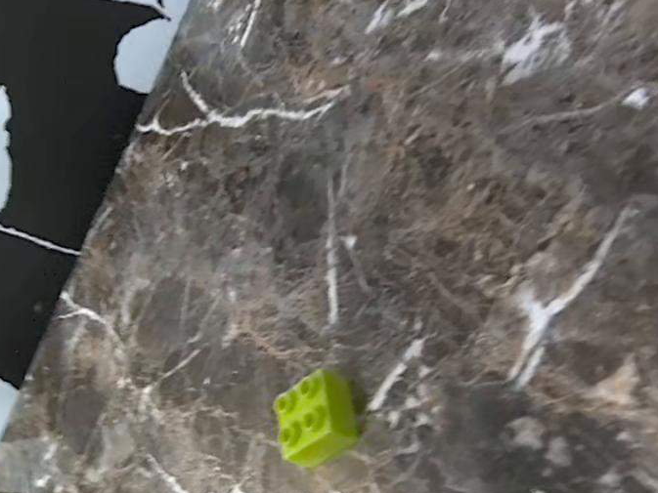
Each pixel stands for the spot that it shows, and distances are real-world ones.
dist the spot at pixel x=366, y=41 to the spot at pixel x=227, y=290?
~15.7 cm
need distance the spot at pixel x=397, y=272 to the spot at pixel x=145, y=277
~25.8 cm
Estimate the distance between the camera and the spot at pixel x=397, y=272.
~31.6 cm
